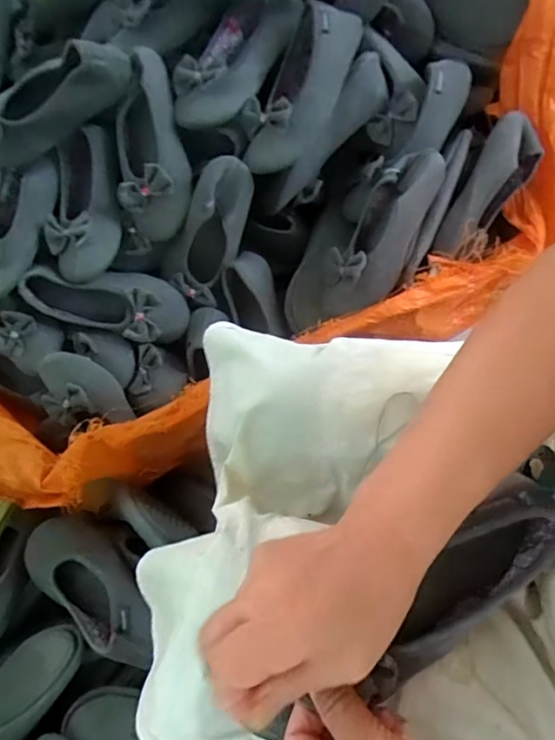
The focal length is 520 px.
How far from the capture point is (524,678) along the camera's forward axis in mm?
339

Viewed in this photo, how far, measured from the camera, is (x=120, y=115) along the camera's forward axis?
2.410 feet

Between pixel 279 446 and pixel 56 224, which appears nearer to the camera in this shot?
pixel 279 446

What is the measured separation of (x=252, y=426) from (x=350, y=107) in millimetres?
524

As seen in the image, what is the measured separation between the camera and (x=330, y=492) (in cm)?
46.2

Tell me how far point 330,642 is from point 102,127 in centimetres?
73.6

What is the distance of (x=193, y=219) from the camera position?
2.333 ft

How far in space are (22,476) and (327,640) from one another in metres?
0.535

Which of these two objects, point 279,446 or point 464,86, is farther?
point 464,86

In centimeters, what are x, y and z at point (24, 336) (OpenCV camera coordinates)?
(-36.2, -4.8, 74.3)

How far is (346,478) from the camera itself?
1.430 feet

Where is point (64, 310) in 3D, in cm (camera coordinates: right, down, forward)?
(-31.8, -8.9, 77.6)

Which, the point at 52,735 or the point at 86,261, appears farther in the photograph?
the point at 86,261

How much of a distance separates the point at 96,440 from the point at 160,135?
39.9 cm

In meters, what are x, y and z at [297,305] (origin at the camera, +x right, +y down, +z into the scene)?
(0.027, -0.089, 0.710)

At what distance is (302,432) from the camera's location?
0.428 m

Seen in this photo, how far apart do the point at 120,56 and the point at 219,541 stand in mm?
633

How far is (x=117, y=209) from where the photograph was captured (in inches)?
28.58

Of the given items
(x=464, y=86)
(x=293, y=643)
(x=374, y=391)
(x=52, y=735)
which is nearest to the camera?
(x=293, y=643)

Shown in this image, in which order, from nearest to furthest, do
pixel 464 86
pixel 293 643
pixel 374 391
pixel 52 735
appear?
pixel 293 643, pixel 374 391, pixel 52 735, pixel 464 86

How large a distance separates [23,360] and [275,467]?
0.483 meters

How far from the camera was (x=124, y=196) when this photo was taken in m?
0.706

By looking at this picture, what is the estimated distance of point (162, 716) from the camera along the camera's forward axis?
0.354 metres
